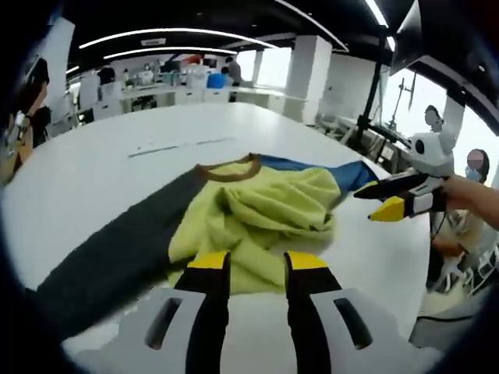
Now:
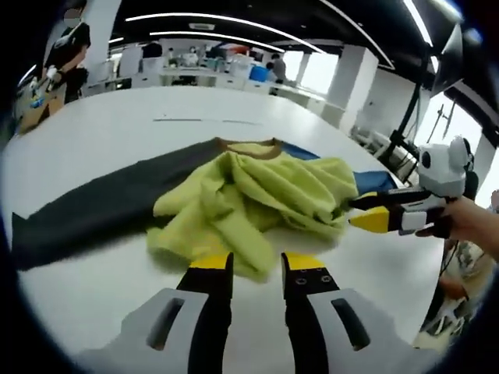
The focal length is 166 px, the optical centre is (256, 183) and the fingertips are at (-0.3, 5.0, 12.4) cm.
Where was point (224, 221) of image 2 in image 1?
[236, 252]
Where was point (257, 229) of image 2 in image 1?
[263, 248]
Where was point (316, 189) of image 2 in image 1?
[308, 204]
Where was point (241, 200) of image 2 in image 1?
[244, 229]
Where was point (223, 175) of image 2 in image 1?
[221, 209]
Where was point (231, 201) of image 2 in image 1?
[237, 232]
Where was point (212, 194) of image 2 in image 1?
[220, 231]
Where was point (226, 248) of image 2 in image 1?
[248, 276]
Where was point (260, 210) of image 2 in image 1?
[262, 232]
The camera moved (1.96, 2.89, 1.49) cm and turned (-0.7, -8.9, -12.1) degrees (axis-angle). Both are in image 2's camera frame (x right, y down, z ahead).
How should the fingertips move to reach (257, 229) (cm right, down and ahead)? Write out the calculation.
Same point in image 1: (263, 248)
Lens distortion: too large to triangulate
Depth: about 15.7 cm
Right of the camera: about 0.2 cm
Down from the camera: about 4.5 cm
Offset = (right, down, depth) - fingertips = (0.2, 4.5, 15.7) - (-0.3, 5.0, 12.4) = (0.5, -0.5, 3.3) cm
Is that point where the fingertips would close? no
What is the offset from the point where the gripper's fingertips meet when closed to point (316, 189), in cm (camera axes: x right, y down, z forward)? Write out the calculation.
Same point in image 1: (308, 204)
Lens distortion: small
Without the rotation = (308, 204) rotated by (0.7, 8.9, 12.1) degrees = (332, 217)
Parallax in y = 217 - 189 = 28 px
Pixels from centre = 217 - 183 = 34 px
Depth = (focal length * move down - pixels from centre * move ahead) / parallax = (166 * 2.89 - 34 * 1.49) / 28 = (479.74 - 50.66) / 28 = 429.08 / 28 = 15.3 cm
Right of the camera: about 5.9 cm
Down from the camera: about 0.6 cm
Offset = (right, down, depth) - fingertips = (5.9, 0.6, 15.3) - (-0.3, 5.0, 12.4) = (6.2, -4.4, 2.9) cm
Is that point where the fingertips would close? no
